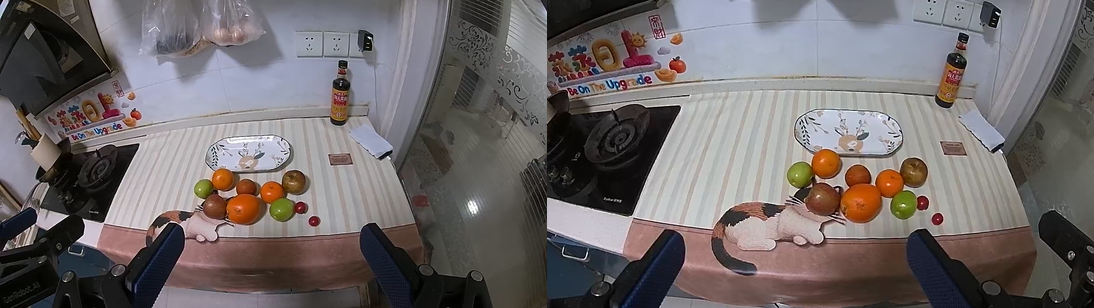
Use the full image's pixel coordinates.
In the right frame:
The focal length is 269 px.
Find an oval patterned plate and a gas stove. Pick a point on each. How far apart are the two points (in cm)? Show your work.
Oval patterned plate: at (849, 133), depth ≈ 68.3 cm
Gas stove: at (612, 152), depth ≈ 66.3 cm
Gap in the image plane ≈ 68.3 cm
Depth gap = 68.3 - 66.3 = 2.0 cm
Straight-line distance = √(gap in the image plane² + depth gap²) = √(68.3² + 2.0²) = 68.3 cm
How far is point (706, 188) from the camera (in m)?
0.601
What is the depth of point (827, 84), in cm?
79.8
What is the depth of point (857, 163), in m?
0.626
